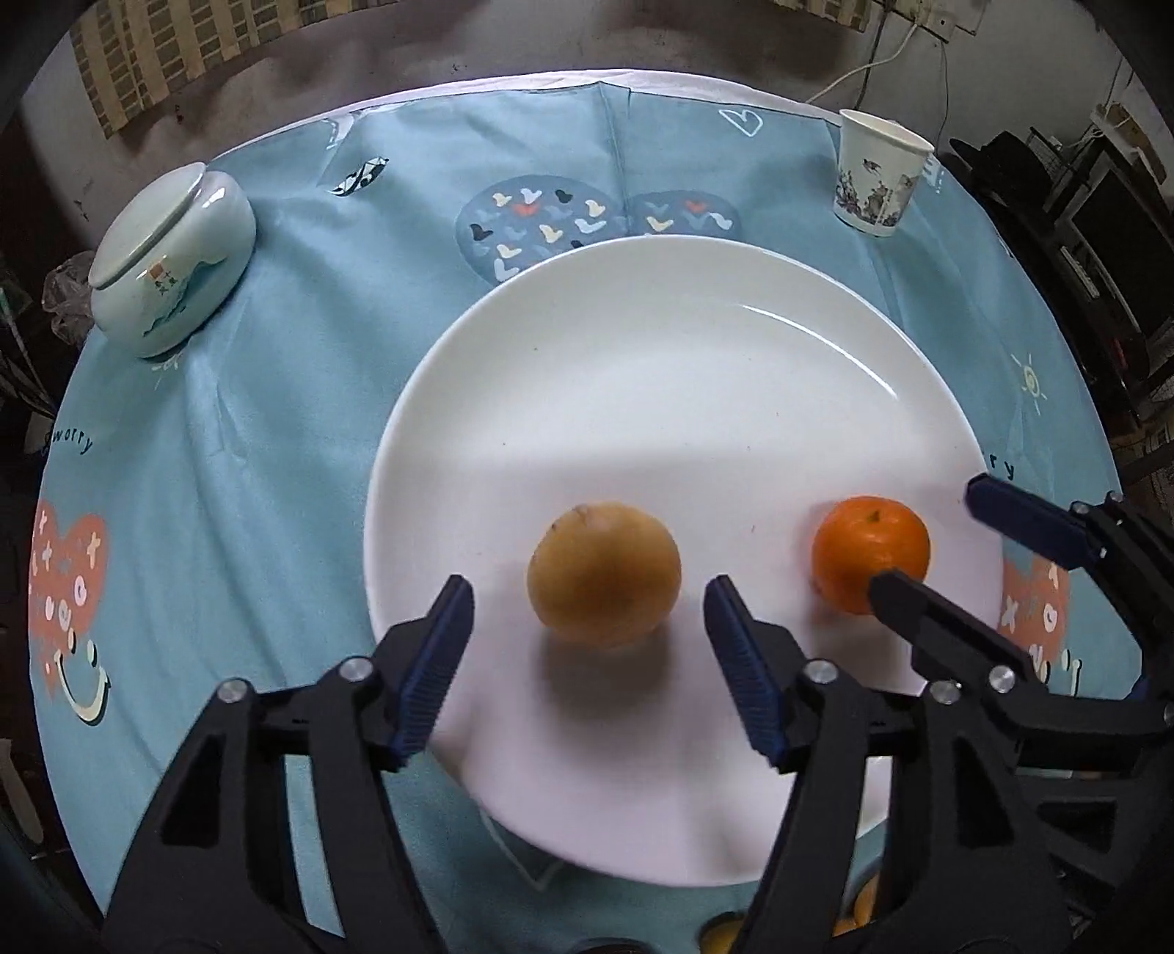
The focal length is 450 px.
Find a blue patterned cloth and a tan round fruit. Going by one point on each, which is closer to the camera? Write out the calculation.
Blue patterned cloth: pixel (205, 478), depth ≈ 15.7 cm
Tan round fruit: pixel (605, 568), depth ≈ 11.2 cm
Depths: 11.2 < 15.7
Closer to the camera: tan round fruit
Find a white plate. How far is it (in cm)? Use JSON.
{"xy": [711, 385], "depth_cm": 18.5}
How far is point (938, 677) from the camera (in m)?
0.077
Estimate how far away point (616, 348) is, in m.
0.185
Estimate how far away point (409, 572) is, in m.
0.133
